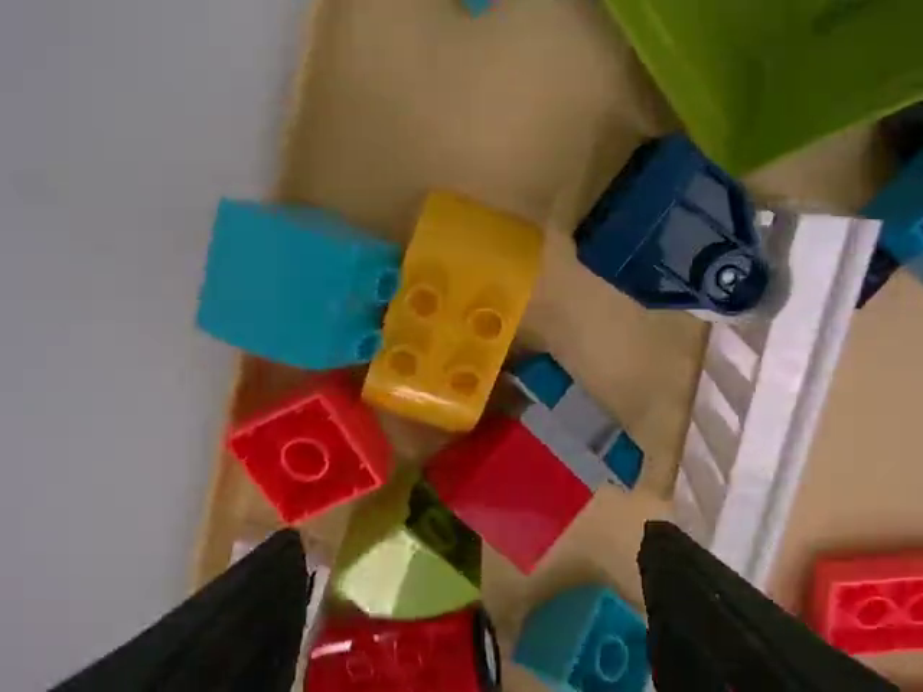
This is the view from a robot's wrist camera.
1. How long is it, the yellow block? Roughly is fine. Spell it out.
two inches
